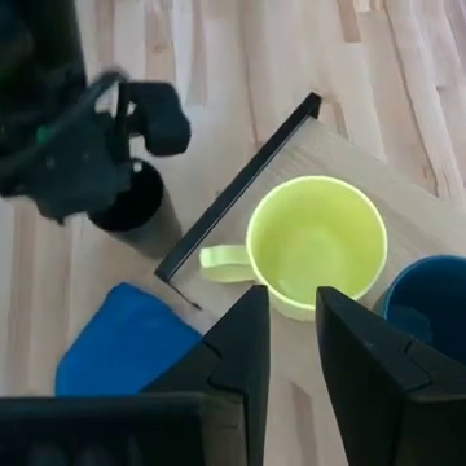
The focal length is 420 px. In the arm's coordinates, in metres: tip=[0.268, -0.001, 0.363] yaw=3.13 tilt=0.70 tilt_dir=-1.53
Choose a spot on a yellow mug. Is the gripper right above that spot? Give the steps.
Yellow mug: pixel (313, 246)
Where the gripper would land: (288, 355)
Error right in the image ≈ 0.021 m
Error up in the image ≈ 0.082 m
Image right, in the arm's axes = (cos(yaw), sin(yaw)) = (cos(3.13), sin(3.13)) = (-1.000, 0.012)
Image up, in the arm's axes = (-sin(yaw), cos(yaw)) = (-0.012, -1.000)
Move = error right × image right + error up × image up = 0.021 × (-1.000, 0.012) + 0.082 × (-0.012, -1.000) = (-0.022, -0.082) m
New position = tip + move = (0.268, -0.001) + (-0.022, -0.082) = (0.246, -0.083) m
Distance to move = √((-0.022)² + (-0.082)²) = 0.085 m
Lined up (within 0.02 m)? 0.085 ≥ 0.02, so no
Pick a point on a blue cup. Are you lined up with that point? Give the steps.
Blue cup: pixel (449, 302)
Where the gripper would land: (288, 355)
Error right in the image ≈ 0.110 m
Error up in the image ≈ 0.032 m
Image right, in the arm's axes = (cos(yaw), sin(yaw)) = (cos(3.13), sin(3.13)) = (-1.000, 0.012)
Image up, in the arm's axes = (-sin(yaw), cos(yaw)) = (-0.012, -1.000)
Move = error right × image right + error up × image up = 0.110 × (-1.000, 0.012) + 0.032 × (-0.012, -1.000) = (-0.110, -0.031) m
New position = tip + move = (0.268, -0.001) + (-0.110, -0.031) = (0.158, -0.032) m
Distance to move = √((-0.110)² + (-0.031)²) = 0.114 m
Lined up (within 0.02 m)? 0.114 ≥ 0.02, so no
